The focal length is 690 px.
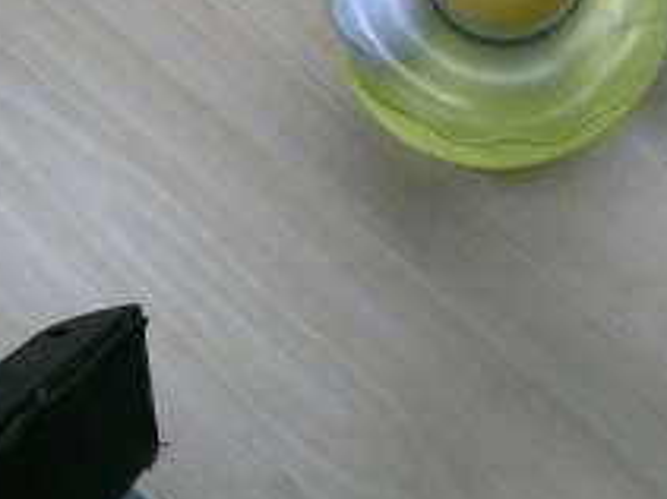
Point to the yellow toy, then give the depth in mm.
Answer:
(507, 30), 152 mm

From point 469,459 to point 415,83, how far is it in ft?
0.368

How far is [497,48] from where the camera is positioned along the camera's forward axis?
0.154m

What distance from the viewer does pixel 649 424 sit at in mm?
193

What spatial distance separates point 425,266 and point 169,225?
0.264 feet

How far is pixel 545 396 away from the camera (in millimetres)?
199

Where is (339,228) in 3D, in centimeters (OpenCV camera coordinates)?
(0.3, -0.6, 21.2)

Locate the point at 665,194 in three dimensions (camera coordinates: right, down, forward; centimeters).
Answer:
(9.9, -1.7, 19.6)

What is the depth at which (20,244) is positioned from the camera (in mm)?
229

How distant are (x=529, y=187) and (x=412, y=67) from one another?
0.211ft

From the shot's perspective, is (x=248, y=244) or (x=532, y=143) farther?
(x=248, y=244)

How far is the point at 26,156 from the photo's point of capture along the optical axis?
23.0 centimetres

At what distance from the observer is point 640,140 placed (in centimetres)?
19.8

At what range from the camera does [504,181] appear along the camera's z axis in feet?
0.670

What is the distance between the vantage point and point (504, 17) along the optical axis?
15.0 cm

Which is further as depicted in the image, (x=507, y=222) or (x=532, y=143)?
(x=507, y=222)

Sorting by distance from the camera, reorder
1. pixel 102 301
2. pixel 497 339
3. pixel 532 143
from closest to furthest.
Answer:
pixel 532 143 → pixel 497 339 → pixel 102 301

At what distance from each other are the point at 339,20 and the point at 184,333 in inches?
4.26
